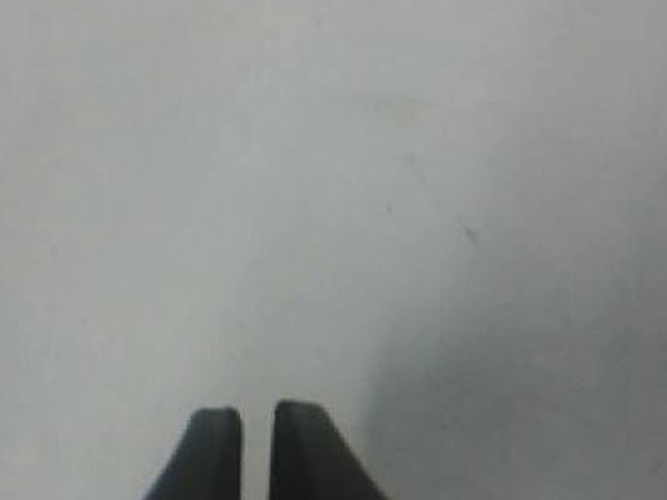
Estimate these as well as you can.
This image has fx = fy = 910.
Report the depth value at the spot at pixel (99,366).
(A) 10.4 cm
(B) 20.2 cm
(C) 5.4 cm
=> (B) 20.2 cm
How far is the spot at pixel (342,220) from me, looking through this camera?
(A) 20.2 cm
(B) 10.7 cm
=> (A) 20.2 cm
Estimate depth: the spot at pixel (255,150).
(A) 9.8 cm
(B) 20.5 cm
=> (B) 20.5 cm
If I'm looking through this camera, how far away is the spot at pixel (188,251)?
(A) 10.4 cm
(B) 20.3 cm
=> (B) 20.3 cm
What is the distance between the spot at pixel (342,220) and the spot at pixel (2,224), measured point to point?
(A) 7.9 cm
(B) 11.2 cm
=> (A) 7.9 cm
How far is the spot at pixel (657,108) from where the picture was taken?
(A) 41.4 cm
(B) 20.1 cm
(C) 85.2 cm
=> (B) 20.1 cm
Please report the distance between the lens and the spot at pixel (2,224).
(A) 91.9 cm
(B) 20.6 cm
(C) 194.0 cm
(D) 43.5 cm
=> (B) 20.6 cm
